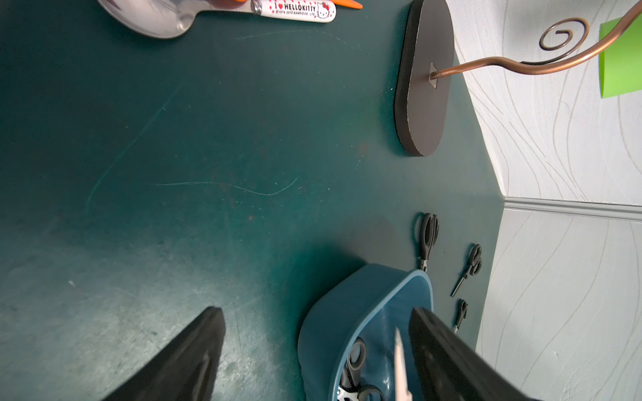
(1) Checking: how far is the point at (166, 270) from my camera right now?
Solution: Approximately 0.144 m.
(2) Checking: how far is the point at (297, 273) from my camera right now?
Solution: Approximately 0.211 m.
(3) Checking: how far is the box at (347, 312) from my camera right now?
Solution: Approximately 0.191 m.
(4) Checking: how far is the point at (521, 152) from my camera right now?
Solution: Approximately 0.581 m.
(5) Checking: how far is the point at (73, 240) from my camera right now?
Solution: Approximately 0.117 m.
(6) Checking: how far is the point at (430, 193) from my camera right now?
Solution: Approximately 0.381 m.
